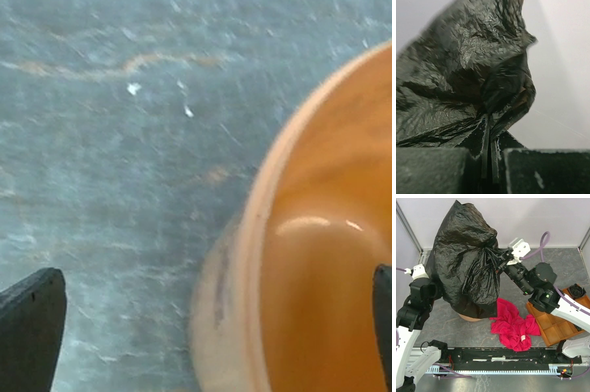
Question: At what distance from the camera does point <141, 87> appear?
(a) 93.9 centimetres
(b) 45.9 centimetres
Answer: b

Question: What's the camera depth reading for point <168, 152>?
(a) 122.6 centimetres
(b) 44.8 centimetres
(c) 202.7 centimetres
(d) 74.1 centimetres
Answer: b

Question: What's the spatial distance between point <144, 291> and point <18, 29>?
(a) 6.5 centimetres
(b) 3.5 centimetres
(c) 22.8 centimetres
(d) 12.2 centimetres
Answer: c

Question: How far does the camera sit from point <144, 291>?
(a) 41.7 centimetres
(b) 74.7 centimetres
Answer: a

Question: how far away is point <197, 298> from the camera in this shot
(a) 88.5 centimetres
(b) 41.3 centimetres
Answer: b

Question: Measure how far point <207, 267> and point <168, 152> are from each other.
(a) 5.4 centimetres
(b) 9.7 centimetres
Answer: b

